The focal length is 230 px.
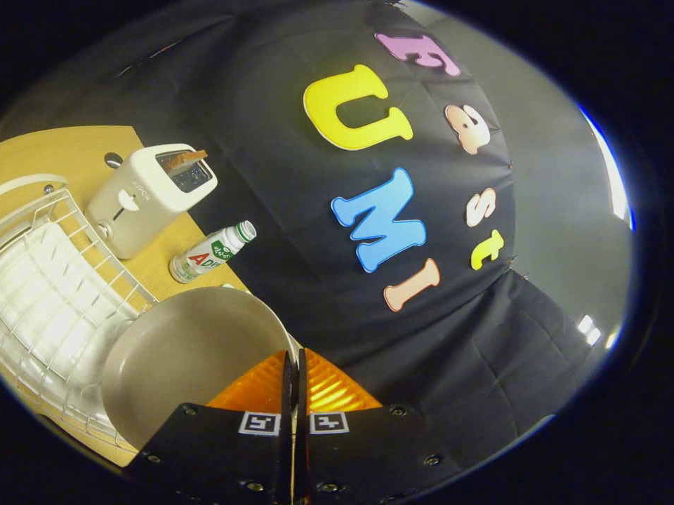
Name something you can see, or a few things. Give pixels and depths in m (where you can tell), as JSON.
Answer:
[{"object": "wooden table", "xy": [55, 151]}, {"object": "white wire dish rack", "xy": [48, 294]}, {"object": "white toaster", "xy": [146, 196], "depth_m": 0.196}, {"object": "small white bottle", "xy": [210, 252], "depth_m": 0.338}, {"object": "pale grey plate", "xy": [181, 351]}]

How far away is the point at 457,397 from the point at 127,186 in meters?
1.305

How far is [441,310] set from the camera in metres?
1.126

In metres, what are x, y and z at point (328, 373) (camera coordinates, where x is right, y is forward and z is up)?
(-0.002, 0.104, -0.072)

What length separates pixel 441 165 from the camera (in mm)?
767

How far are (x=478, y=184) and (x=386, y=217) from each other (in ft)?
1.726

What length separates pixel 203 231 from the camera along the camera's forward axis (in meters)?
0.623

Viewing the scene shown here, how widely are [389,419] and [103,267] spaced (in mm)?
388

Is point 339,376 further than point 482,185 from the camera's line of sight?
No

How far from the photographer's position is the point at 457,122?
0.699 m

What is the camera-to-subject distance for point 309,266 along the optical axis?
0.798m

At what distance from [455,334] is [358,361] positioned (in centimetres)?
53.7

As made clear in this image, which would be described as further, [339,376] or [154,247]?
[154,247]

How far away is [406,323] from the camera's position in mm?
1099

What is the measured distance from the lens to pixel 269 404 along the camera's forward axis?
0.074 metres

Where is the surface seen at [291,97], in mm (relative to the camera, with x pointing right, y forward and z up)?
(-105, 519, 526)

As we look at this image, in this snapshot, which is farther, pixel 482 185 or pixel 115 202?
pixel 482 185

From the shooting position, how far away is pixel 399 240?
2.828 feet
